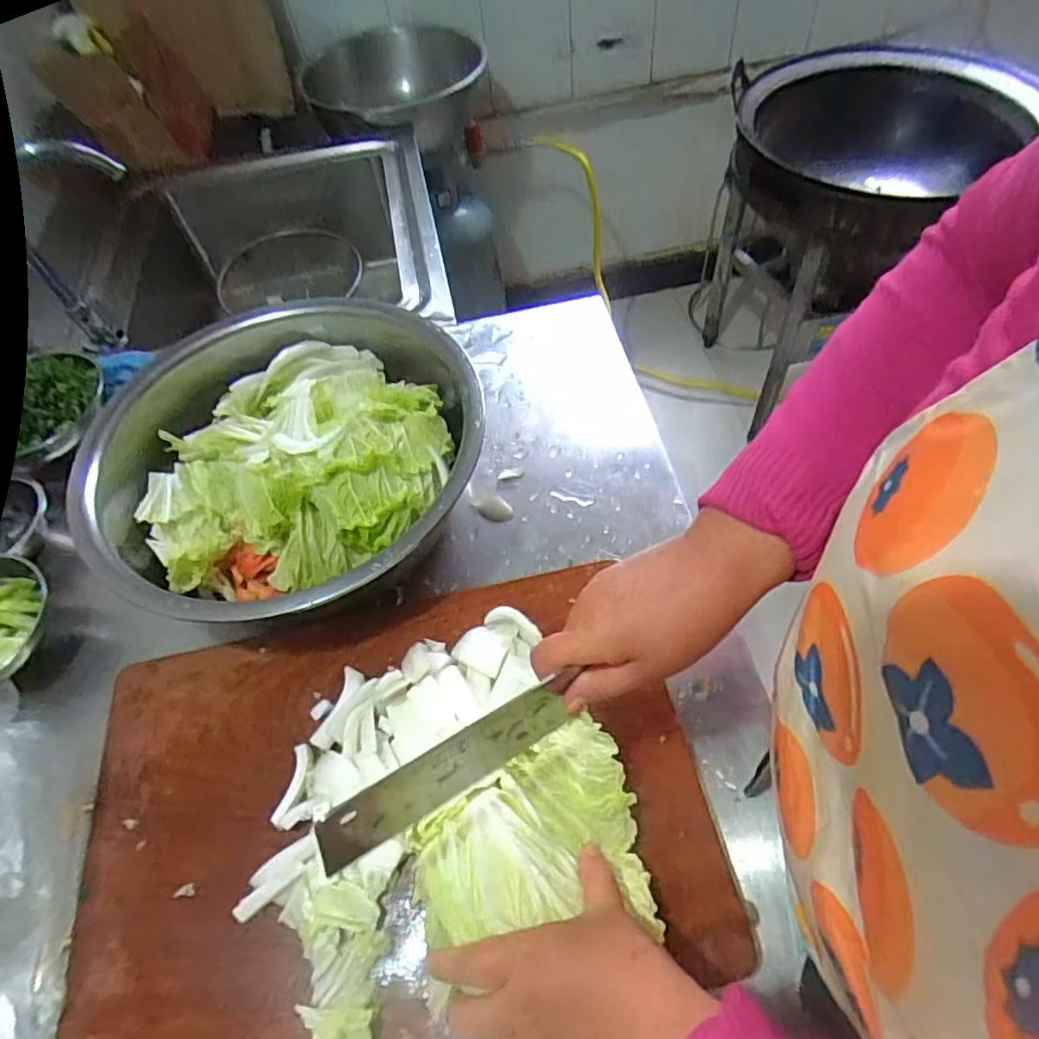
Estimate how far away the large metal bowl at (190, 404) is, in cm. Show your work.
Edge pixels: (71, 464), (477, 464)
True size: about 40.3 cm
Size in the image = 477 - 71 = 406 px
Focal length: about 630 px
Distance = focal length * true size / size in the image = 630 * 40.3 / 406 = 62.5 cm
